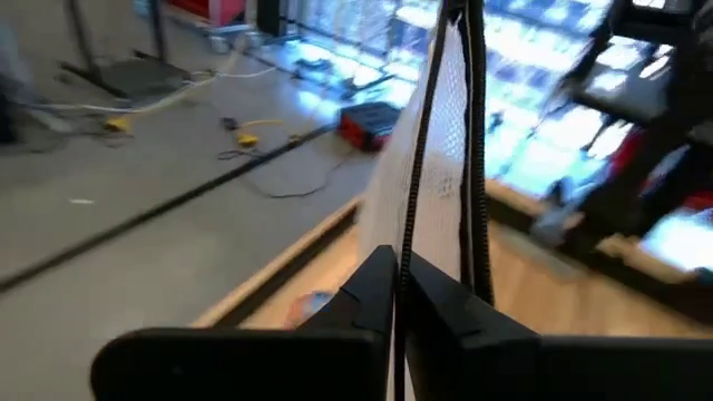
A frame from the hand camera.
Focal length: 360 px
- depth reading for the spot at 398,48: 3.24 metres
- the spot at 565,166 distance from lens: 2.78 metres
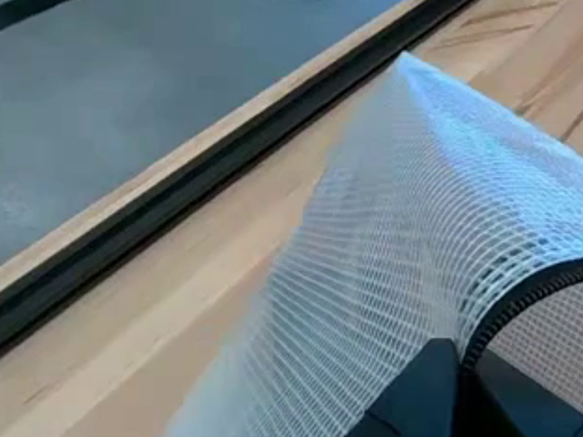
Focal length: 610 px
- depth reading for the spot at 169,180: 0.39 metres
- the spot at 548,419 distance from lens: 0.07 metres
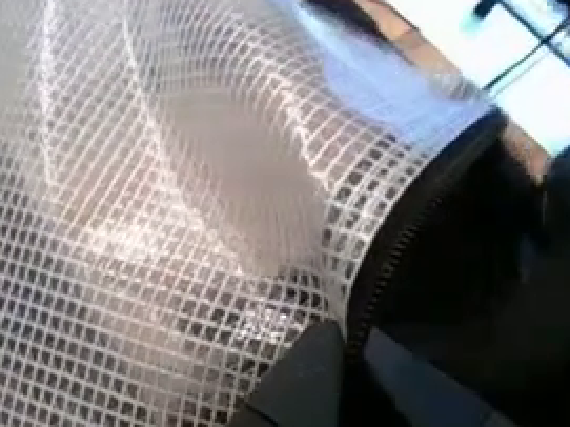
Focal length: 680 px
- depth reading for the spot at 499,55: 2.81 metres
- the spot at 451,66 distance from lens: 0.78 metres
